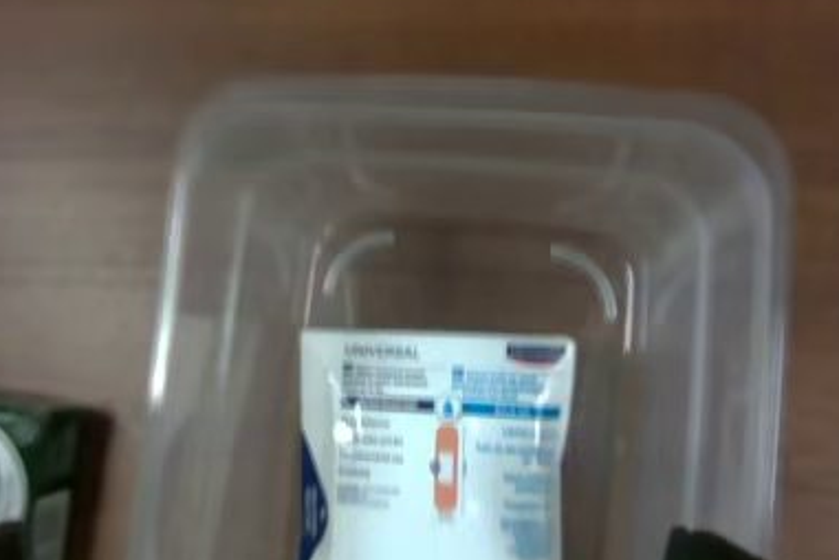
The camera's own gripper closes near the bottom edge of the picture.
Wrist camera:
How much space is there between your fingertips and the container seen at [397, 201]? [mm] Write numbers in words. One hundred seventy-seven millimetres.
